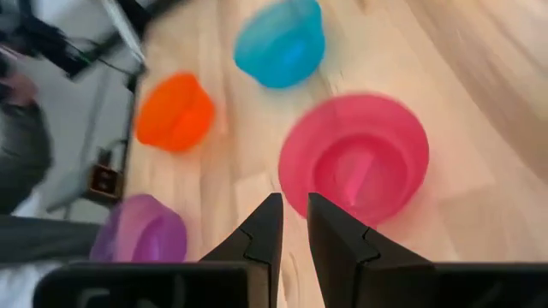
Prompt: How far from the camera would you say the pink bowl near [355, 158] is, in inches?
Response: 10.2 inches

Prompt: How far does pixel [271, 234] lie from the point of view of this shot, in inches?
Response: 2.8 inches

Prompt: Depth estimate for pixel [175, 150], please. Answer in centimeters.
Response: 38.5 centimeters

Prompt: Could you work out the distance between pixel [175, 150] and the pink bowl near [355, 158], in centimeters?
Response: 24.7 centimeters

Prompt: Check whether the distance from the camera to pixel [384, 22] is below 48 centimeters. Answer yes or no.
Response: Yes

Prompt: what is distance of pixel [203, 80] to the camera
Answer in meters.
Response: 0.434 meters

